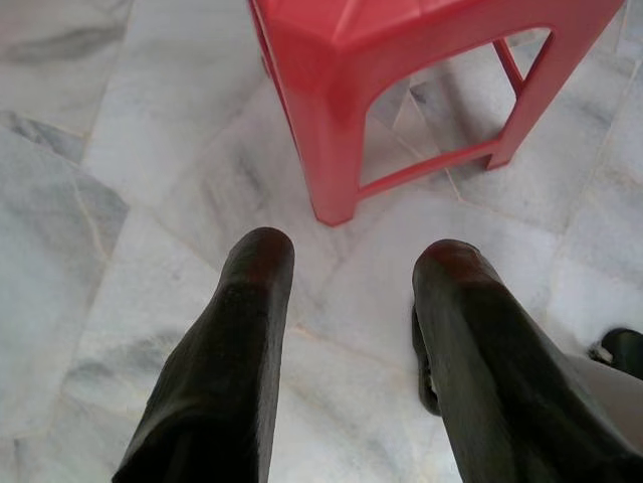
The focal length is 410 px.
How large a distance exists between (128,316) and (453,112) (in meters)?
0.652

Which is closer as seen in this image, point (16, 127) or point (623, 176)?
point (623, 176)

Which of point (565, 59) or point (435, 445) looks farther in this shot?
point (435, 445)

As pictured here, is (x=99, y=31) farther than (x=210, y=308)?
Yes

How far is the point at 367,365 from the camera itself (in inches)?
25.22

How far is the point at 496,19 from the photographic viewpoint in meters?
0.253

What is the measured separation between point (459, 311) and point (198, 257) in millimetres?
666

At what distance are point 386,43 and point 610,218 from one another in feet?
1.846

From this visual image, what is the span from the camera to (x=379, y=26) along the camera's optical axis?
240mm

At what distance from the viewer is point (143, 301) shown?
70.5 centimetres

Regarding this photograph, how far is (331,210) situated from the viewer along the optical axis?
559mm

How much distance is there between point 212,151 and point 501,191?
488 millimetres

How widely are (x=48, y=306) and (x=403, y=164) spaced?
26.55 inches

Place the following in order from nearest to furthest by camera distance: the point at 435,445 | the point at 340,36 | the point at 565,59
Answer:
the point at 340,36 → the point at 565,59 → the point at 435,445

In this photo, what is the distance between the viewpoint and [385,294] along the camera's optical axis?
0.646m

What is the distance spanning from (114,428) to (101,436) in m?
0.027

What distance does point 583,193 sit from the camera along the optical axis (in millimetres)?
626

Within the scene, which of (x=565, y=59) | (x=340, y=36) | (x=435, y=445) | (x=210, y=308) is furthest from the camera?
(x=435, y=445)

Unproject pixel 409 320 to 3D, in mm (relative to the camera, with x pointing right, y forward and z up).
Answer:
(140, 637, -125)

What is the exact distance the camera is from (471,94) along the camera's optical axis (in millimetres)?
657

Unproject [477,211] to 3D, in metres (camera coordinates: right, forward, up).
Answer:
(0.250, 0.641, 0.046)

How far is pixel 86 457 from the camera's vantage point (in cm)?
70.1

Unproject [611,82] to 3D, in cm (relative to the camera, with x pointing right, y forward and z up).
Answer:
(46.4, 63.5, 25.3)
